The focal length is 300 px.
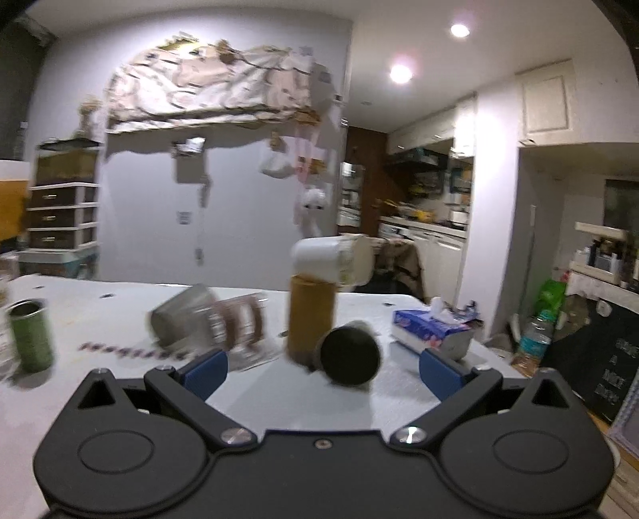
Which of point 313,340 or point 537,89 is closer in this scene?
point 313,340

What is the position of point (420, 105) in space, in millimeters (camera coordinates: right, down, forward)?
(827, -1504, 2198)

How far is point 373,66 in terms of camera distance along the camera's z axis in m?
1.619

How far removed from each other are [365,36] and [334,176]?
911 mm

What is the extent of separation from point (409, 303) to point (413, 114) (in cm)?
245.0

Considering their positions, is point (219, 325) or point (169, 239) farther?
point (169, 239)

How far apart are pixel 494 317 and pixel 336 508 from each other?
1868 millimetres

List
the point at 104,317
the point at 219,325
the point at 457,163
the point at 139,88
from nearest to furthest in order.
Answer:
the point at 219,325, the point at 104,317, the point at 139,88, the point at 457,163

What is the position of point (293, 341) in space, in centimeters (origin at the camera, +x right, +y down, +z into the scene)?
(-4.5, 8.9, 40.9)

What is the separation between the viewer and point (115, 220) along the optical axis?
1108 millimetres

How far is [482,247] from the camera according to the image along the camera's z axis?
173.3 cm

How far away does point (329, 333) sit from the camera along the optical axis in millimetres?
363

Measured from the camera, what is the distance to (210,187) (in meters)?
1.179

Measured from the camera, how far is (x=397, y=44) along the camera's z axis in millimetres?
1280

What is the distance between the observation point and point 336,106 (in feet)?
3.893

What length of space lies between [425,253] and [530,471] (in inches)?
101.07

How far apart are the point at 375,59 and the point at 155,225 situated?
5.339 feet

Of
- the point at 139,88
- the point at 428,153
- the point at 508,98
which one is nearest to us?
the point at 139,88

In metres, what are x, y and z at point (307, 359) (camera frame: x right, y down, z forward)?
(-0.026, 0.113, 0.403)

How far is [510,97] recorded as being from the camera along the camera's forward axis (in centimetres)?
130.3

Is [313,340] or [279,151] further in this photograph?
[279,151]

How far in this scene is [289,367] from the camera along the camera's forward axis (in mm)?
397

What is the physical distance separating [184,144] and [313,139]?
1.858 ft
